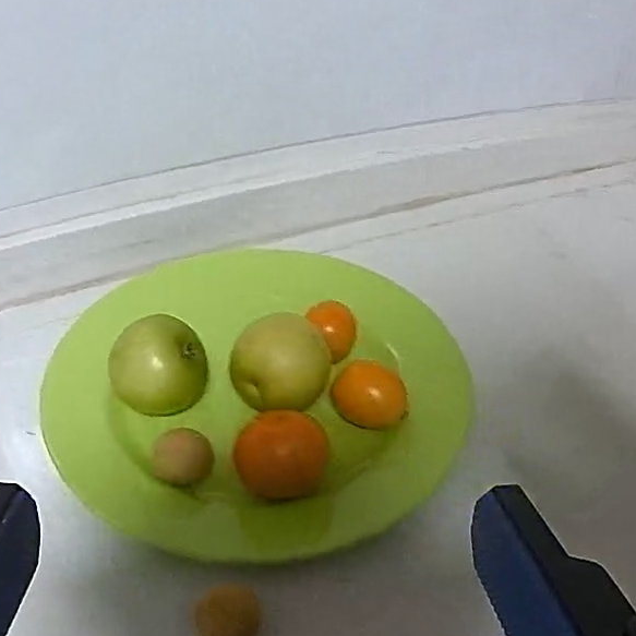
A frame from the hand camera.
[request] If the ratio of the length of the green plate at (381, 472) to the length of the orange at (284, 448) were reported as greater than 1, would that be an error?
[reply] no
[request] If the robot must push one through a tight opening, which is the safer choice, the green plate at (381, 472) or the orange at (284, 448)?
[reply] the orange
